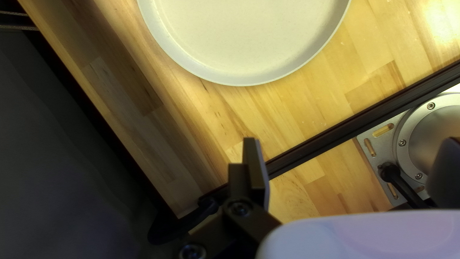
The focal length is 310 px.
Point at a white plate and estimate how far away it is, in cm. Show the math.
Position in the image: (241, 34)
Opposite edges: (153, 36), (331, 36)
Span in the image = 331 - 153 = 178 px
Physical span ≈ 21.3 cm
Distance = focal length × physical span / span in the image = 310 × 21.3 / 178 = 37.1 cm
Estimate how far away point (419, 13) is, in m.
0.366
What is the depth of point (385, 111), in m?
0.400
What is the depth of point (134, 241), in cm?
47.7
